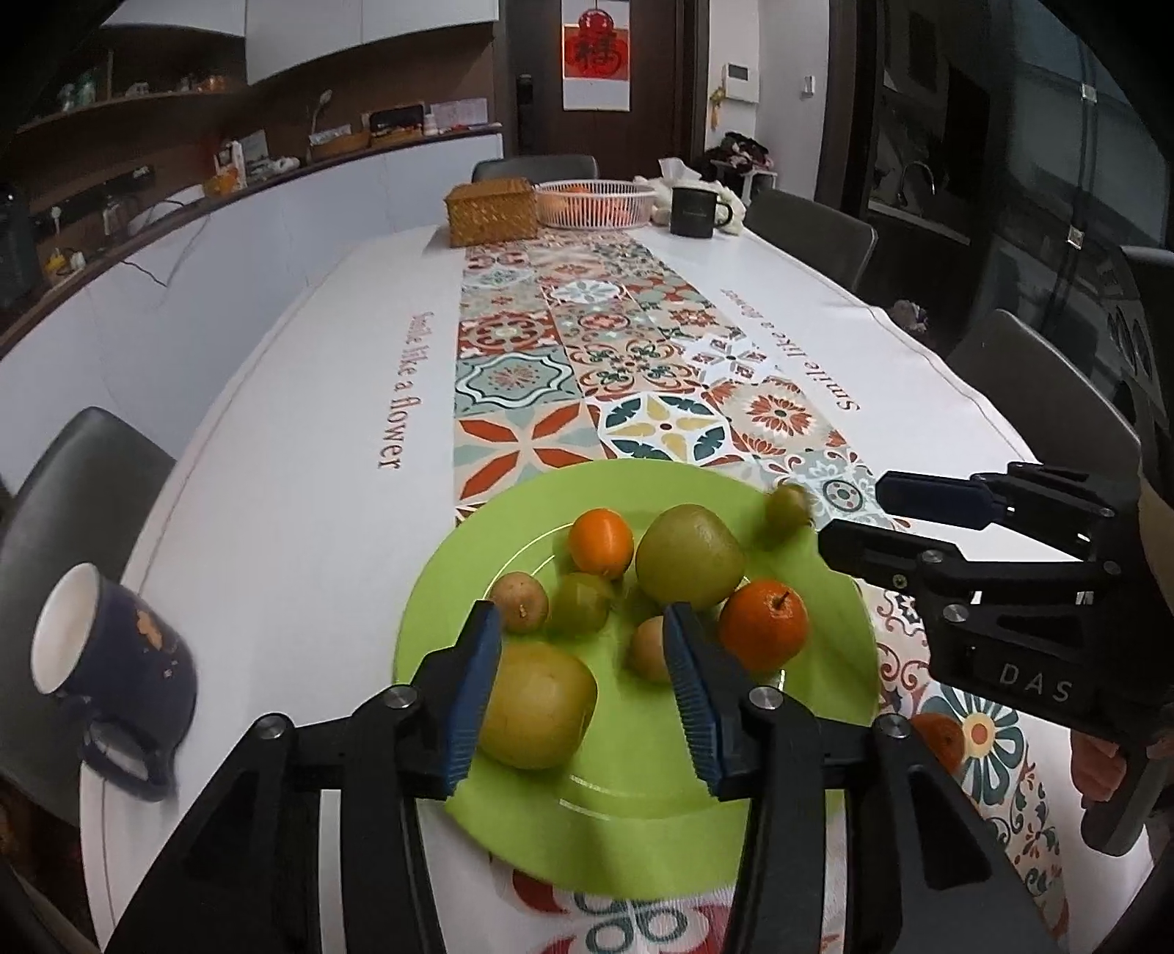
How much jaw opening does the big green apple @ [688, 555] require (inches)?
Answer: My estimate is 1.8 in.
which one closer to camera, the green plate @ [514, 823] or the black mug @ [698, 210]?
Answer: I'd say the green plate.
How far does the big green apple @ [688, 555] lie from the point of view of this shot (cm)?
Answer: That's 18.2 cm.
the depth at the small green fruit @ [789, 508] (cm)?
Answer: About 21.5 cm from the camera.
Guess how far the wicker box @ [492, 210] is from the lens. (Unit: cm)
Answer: About 64.9 cm from the camera.
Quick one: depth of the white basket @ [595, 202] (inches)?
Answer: Close to 27.2 in.
